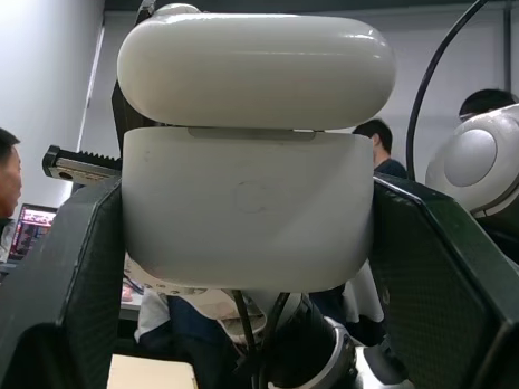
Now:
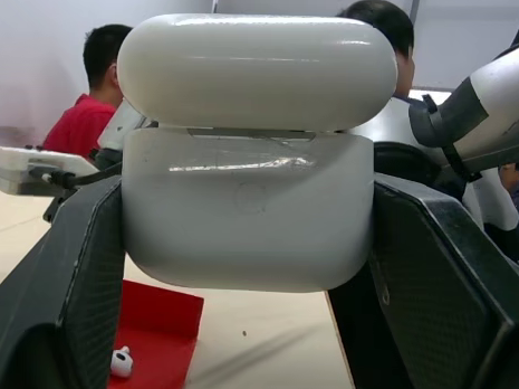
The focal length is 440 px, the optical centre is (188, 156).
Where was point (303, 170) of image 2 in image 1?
moved
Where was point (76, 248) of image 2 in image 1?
on the gripper
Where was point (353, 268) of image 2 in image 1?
on the gripper
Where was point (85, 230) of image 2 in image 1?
on the gripper
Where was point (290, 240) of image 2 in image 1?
moved
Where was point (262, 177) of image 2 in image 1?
moved
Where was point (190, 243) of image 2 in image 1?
moved
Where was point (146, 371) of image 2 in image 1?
out of view
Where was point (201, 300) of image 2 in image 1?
out of view
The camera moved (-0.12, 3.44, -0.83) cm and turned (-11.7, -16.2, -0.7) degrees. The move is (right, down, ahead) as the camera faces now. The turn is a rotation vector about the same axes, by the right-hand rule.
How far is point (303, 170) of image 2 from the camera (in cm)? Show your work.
In image 1: it moved, so can't triangulate
Depth ≈ 8.6 cm
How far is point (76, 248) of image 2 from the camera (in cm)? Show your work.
In image 1: it moves with the camera, so can't triangulate
Depth ≈ 6.8 cm
